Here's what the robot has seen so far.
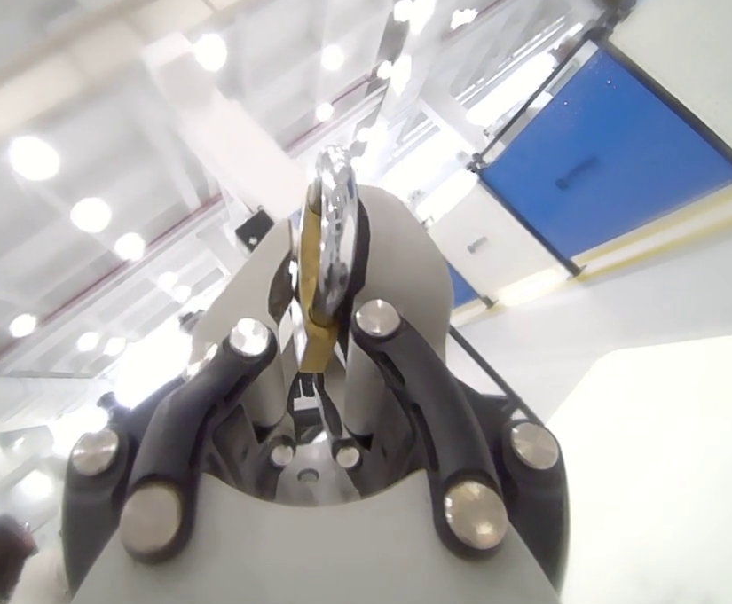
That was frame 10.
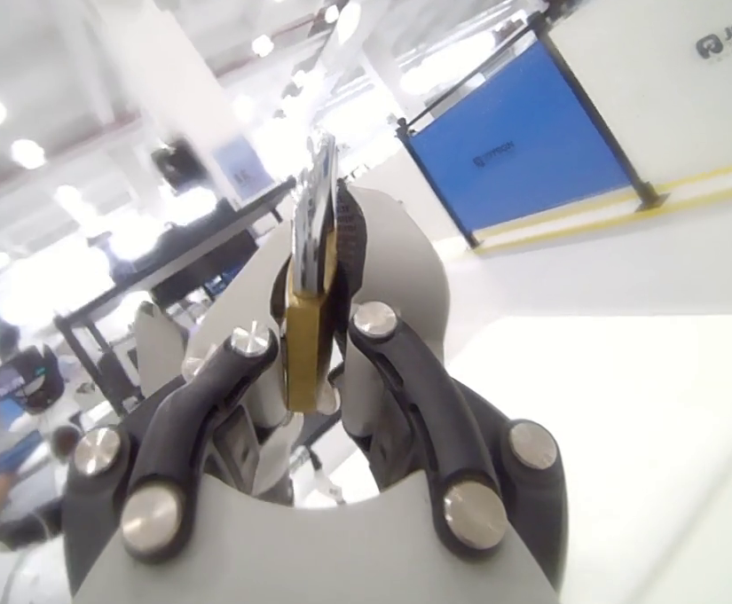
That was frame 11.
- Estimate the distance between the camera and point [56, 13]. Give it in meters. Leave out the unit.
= 2.7
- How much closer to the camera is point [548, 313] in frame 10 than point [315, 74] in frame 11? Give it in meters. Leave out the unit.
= 2.2
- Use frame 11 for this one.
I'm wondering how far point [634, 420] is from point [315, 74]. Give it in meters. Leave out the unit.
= 6.0
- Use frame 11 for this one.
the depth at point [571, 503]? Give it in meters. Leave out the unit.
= 0.4
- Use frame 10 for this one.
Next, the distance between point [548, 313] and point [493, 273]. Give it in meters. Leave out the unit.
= 0.8
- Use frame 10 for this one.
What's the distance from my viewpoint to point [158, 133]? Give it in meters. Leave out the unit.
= 3.5
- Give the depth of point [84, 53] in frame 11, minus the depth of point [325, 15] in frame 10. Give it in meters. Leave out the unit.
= -0.5
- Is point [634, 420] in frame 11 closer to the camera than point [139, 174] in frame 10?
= Yep.
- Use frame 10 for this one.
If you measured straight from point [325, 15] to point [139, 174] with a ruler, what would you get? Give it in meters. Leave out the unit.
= 2.4
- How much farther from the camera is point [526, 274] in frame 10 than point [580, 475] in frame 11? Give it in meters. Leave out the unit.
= 3.3
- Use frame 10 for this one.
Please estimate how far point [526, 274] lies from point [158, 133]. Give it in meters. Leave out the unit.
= 3.5
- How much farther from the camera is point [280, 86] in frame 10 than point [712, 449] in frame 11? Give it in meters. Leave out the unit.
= 3.8
